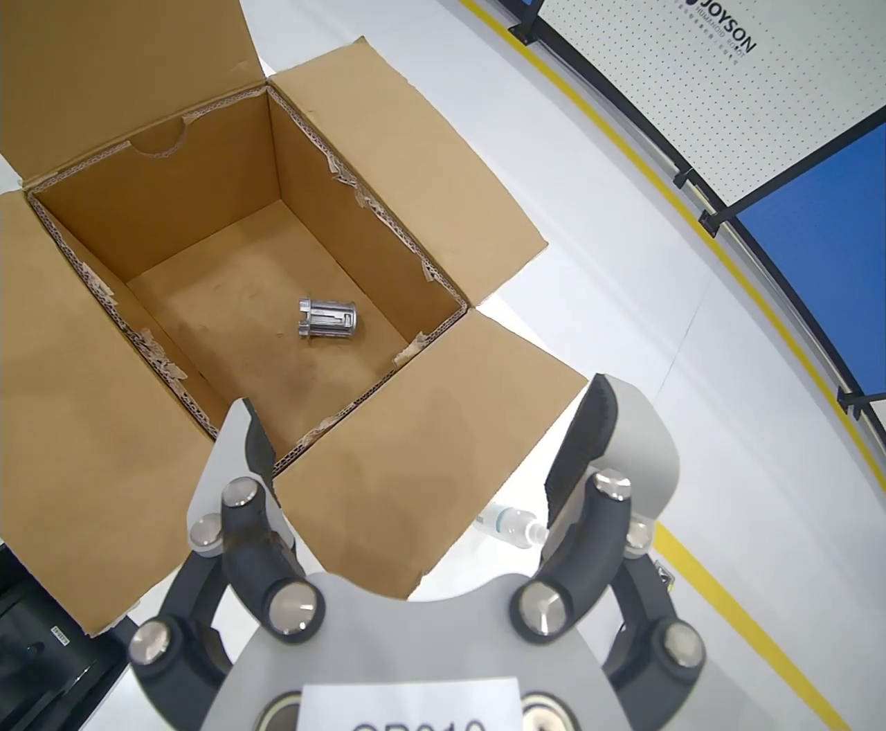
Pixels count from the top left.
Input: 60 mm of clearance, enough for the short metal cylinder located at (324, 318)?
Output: yep
